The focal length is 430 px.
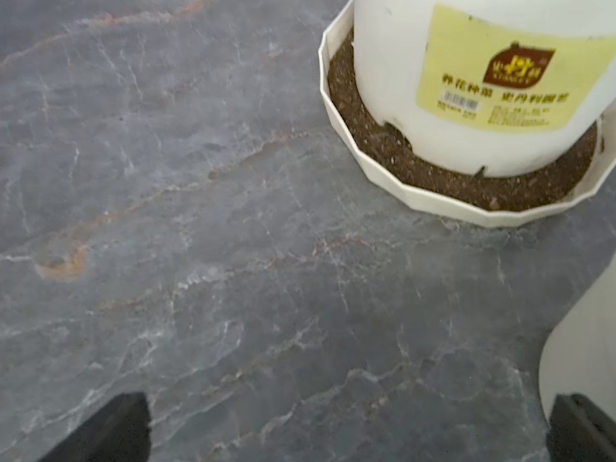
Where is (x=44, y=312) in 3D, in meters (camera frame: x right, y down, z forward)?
(-0.106, 0.030, 0.189)

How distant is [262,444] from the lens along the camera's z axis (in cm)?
16.7

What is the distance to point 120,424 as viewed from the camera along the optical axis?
0.099m

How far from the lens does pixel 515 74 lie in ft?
0.463

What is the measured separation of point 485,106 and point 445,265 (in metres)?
0.068

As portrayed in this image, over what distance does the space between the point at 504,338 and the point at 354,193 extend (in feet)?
0.289

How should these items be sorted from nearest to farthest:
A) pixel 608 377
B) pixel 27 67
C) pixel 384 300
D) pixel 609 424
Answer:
pixel 609 424 → pixel 608 377 → pixel 384 300 → pixel 27 67

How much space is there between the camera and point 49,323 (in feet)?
0.612

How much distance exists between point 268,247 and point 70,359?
86 millimetres

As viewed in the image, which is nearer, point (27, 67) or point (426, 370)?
point (426, 370)

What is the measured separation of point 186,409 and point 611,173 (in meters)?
0.224

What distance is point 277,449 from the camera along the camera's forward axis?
0.166 meters

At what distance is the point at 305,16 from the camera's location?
25.9 cm

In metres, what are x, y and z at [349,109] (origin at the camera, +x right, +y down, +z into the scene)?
(0.022, -0.060, 0.218)

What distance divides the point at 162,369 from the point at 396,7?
155 mm

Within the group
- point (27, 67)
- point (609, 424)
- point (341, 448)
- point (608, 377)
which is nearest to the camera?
point (609, 424)

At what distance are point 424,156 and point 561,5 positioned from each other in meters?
0.091

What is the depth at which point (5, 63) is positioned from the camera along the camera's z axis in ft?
0.804

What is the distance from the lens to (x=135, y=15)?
0.261 meters

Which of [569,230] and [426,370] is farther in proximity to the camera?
[569,230]

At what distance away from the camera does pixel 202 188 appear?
8.29 inches

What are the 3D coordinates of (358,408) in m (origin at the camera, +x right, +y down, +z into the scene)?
(0.020, 0.062, 0.170)
